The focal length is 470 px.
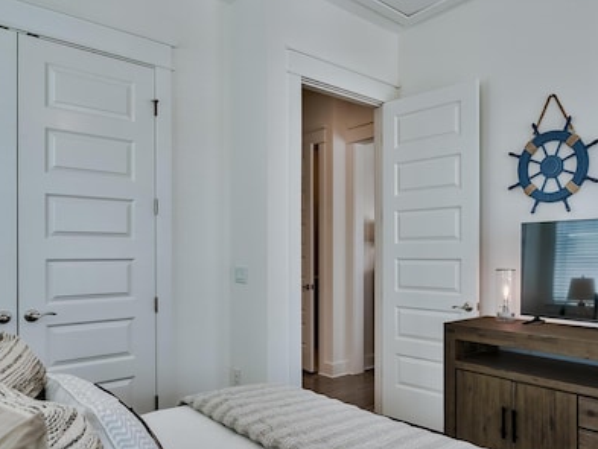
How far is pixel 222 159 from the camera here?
11.4 ft

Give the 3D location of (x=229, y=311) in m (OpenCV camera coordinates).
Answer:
(-0.47, 0.61, 3.36)

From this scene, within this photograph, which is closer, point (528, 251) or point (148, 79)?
point (528, 251)

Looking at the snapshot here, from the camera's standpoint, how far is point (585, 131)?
8.52 feet

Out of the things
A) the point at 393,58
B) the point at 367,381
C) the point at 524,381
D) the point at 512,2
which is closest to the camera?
the point at 524,381

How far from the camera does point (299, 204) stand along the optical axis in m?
3.20

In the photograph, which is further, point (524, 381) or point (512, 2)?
point (512, 2)

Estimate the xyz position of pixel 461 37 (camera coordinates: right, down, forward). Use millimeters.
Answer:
(1173, -1338, 3318)

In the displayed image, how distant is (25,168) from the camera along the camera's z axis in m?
2.77

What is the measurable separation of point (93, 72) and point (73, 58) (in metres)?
0.11

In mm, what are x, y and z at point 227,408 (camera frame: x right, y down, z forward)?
(-255, 680, 1754)

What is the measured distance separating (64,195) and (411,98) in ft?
7.62

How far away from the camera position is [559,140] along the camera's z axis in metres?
2.71

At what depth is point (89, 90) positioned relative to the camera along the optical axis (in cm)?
300

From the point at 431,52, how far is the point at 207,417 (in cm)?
299

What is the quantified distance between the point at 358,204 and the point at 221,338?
82.7 inches

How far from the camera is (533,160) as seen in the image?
284 centimetres

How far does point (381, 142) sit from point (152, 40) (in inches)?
67.4

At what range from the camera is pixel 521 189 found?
290 centimetres

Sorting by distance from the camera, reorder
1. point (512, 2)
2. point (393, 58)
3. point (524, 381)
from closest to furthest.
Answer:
1. point (524, 381)
2. point (512, 2)
3. point (393, 58)

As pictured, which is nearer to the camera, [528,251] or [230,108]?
[528,251]

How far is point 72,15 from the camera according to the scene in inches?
117

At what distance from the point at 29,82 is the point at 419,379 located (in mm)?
2957
